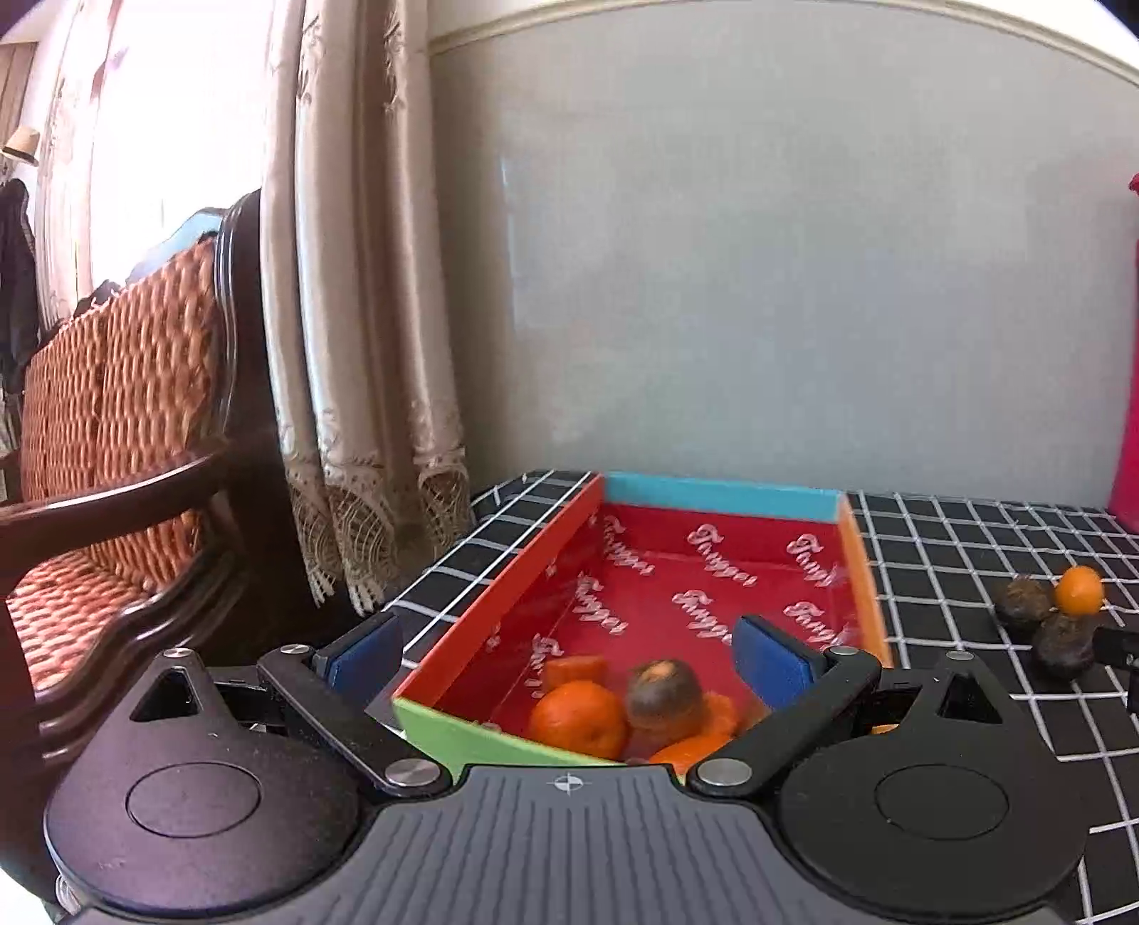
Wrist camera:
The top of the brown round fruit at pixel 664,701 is 0.051 m above the tabletop.
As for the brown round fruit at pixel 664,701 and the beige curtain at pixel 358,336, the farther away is the beige curtain.
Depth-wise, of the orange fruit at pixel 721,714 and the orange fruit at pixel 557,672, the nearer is the orange fruit at pixel 721,714.
